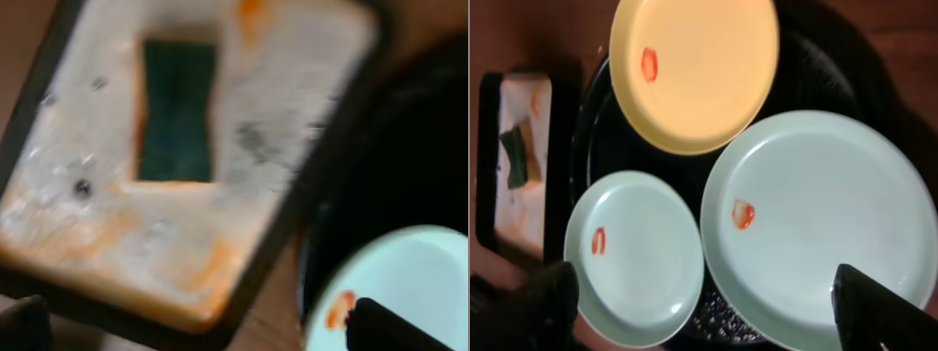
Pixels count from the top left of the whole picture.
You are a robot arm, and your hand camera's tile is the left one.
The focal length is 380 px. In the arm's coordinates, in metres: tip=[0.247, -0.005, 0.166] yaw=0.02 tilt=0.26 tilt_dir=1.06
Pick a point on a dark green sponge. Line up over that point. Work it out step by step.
Dark green sponge: at (179, 110)
Where the gripper would land: (164, 176)
Error right in the picture ~ 0.009 m
Error up in the picture ~ 0.043 m
Picture right, in the arm's axes = (cos(yaw), sin(yaw)) = (cos(0.02), sin(0.02)) = (1.000, 0.020)
Picture up, in the arm's axes = (-sin(yaw), cos(yaw)) = (-0.020, 1.000)
Move = error right * picture right + error up * picture up = 0.009 * (1.000, 0.020) + 0.043 * (-0.020, 1.000) = (0.008, 0.043) m
Goal = tip + move = (0.247, -0.005) + (0.008, 0.043) = (0.255, 0.038) m
Distance to move = sqrt(0.008**2 + 0.043**2) = 0.044 m
Lined up to begin with (within 0.02 m)? 0.044 >= 0.02, so no
